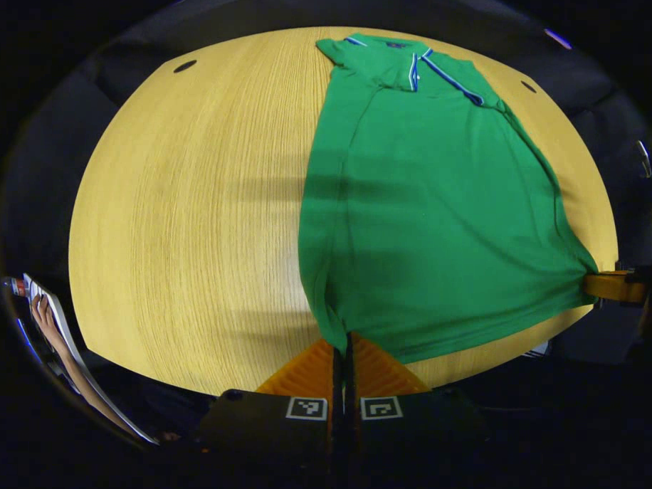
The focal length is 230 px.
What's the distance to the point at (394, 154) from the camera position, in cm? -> 15.8
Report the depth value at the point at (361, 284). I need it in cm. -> 14.7
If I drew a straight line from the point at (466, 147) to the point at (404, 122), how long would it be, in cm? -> 6.2
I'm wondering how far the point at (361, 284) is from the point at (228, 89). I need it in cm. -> 22.2
